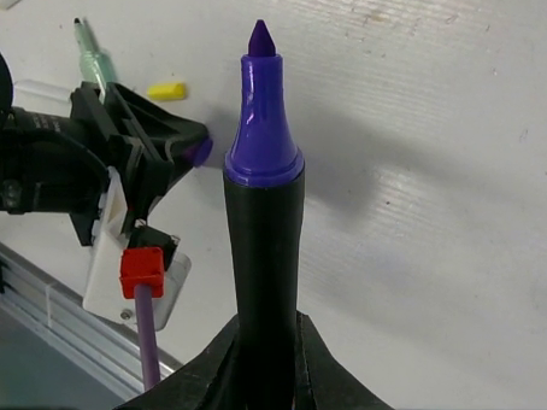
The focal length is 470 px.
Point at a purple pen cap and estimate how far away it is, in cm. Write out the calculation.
Location: (264, 159)
Edges: (260, 187), (281, 57)
Size in the image = sqrt((281 - 260)^2 + (187 - 57)^2) = 132 px
True size: about 2.3 cm
Distance from the camera = focal length * true size / size in the image = 470 * 2.3 / 132 = 8.2 cm
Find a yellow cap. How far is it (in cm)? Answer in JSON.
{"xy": [174, 91], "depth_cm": 36.6}
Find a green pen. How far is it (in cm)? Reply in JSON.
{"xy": [95, 66], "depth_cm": 40.1}
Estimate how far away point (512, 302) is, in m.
0.285
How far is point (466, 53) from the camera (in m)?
0.257
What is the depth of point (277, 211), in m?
0.092
